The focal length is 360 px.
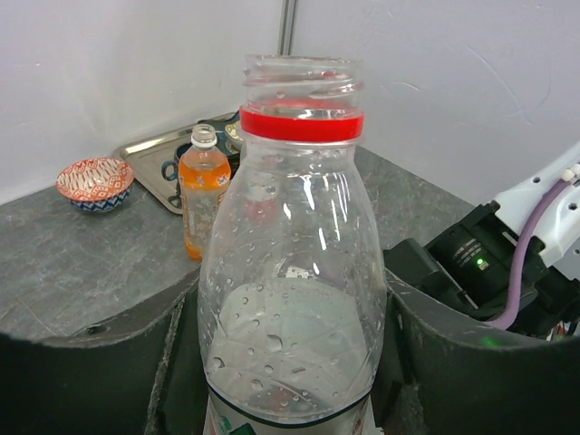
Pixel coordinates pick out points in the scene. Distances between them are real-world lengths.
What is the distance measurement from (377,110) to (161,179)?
0.534 metres

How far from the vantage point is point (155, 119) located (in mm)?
770

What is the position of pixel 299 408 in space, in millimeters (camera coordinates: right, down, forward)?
(1, 48, 89)

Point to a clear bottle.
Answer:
(292, 273)

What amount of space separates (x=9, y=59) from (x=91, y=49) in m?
0.122

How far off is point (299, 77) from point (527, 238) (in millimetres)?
267

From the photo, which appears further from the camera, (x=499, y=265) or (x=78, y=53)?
(x=78, y=53)

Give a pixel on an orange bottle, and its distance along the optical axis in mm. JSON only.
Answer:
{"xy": [201, 194], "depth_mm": 456}

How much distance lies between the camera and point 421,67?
2.507 feet

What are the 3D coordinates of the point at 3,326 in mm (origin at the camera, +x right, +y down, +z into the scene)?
(-365, 135, 438)

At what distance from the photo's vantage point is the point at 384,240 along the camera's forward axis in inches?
25.62

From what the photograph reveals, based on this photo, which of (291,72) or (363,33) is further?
(363,33)

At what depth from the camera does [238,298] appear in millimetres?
89

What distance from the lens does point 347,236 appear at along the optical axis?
92 mm

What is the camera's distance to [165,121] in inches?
31.33

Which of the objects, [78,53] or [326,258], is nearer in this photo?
[326,258]

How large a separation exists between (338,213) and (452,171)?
32.25 inches

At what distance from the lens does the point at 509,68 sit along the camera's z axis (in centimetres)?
66.5

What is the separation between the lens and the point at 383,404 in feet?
0.342
